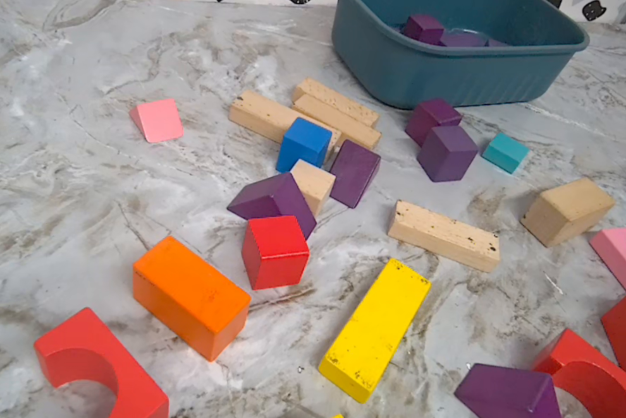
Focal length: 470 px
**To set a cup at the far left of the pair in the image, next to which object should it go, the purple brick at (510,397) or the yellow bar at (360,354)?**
the yellow bar

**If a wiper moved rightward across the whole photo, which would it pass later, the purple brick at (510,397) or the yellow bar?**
the purple brick

